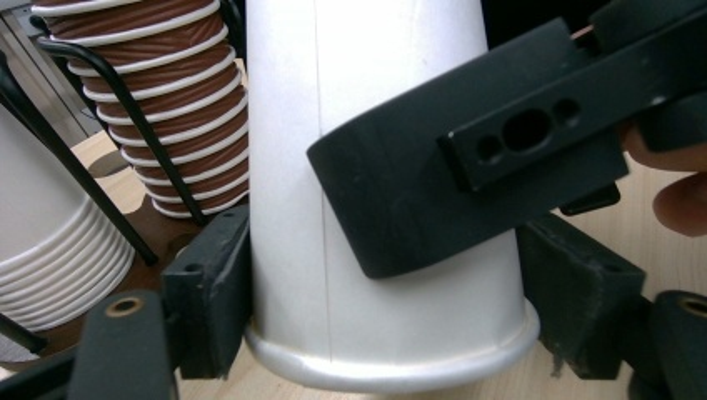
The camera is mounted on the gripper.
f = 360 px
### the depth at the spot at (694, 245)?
about 18.6cm

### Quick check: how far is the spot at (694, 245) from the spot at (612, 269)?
about 17.8cm

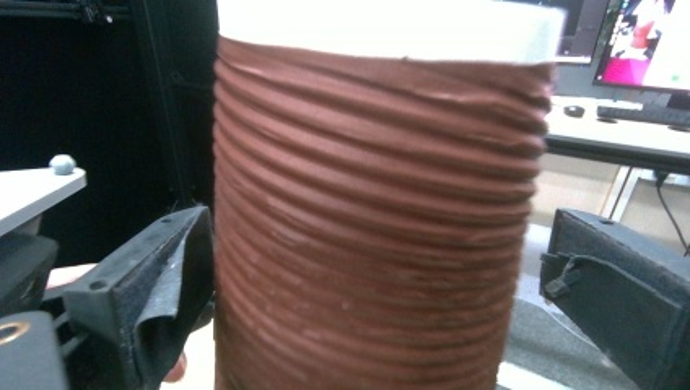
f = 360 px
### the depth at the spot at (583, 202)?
about 127.7cm

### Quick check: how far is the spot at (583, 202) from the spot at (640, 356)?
about 146.2cm

